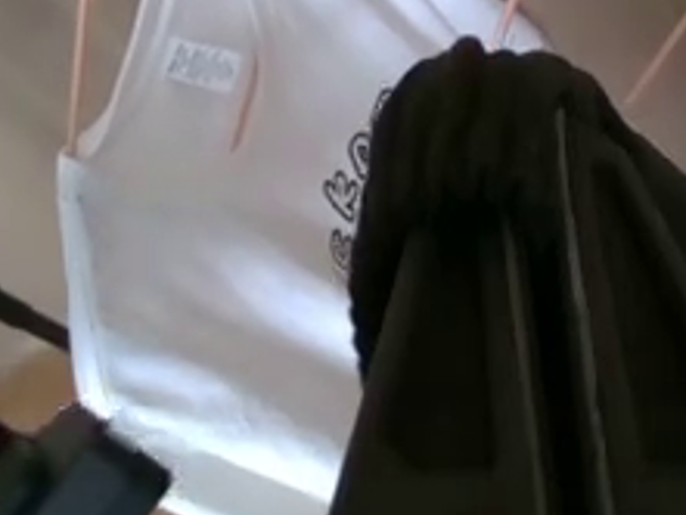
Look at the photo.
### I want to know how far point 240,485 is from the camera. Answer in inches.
24.7

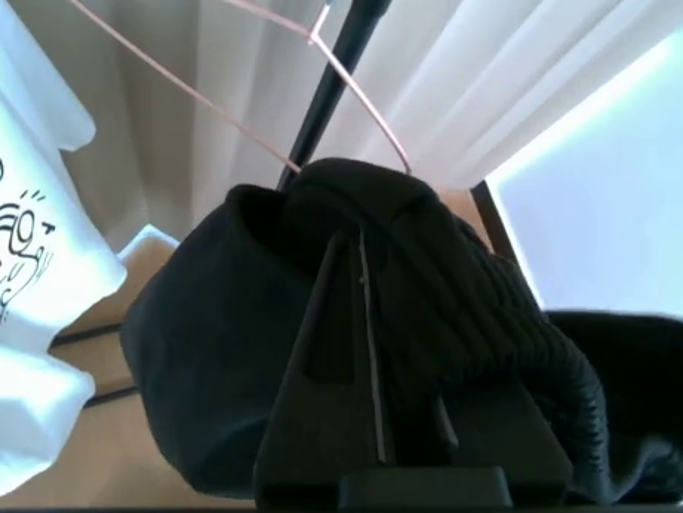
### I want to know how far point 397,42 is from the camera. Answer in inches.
30.5

